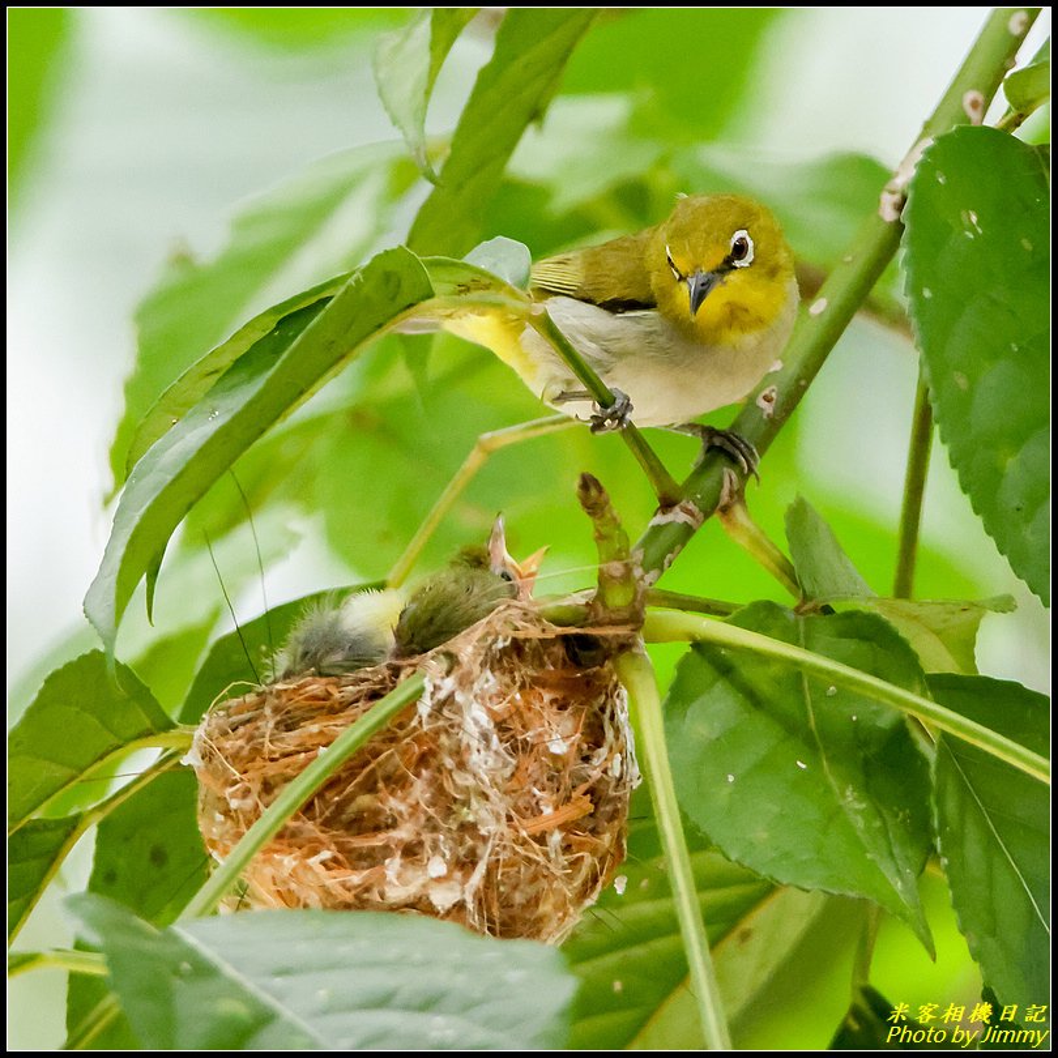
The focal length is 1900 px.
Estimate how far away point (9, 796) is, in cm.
22.2
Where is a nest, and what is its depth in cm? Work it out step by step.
Location: (439, 784)
Opposite edges: (200, 807), (635, 764)
Size in the image = sqrt((635 - 200)**2 + (807 - 764)**2) = 437 px
Physical size ~ 5.4 cm
Distance from the camera = focal length * physical size / size in the image = 1900 * 5.4 / 437 = 23.5 cm
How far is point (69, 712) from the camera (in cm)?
22.2
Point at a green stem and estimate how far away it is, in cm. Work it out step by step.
Location: (840, 286)
Opposite edges: (656, 572), (1028, 8)
Size in the image = sqrt((1028 - 656)**2 + (572 - 8)**2) = 676 px
Physical size ~ 8.3 cm
Distance from the camera = focal length * physical size / size in the image = 1900 * 8.3 / 676 = 23.3 cm
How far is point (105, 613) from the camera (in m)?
0.172
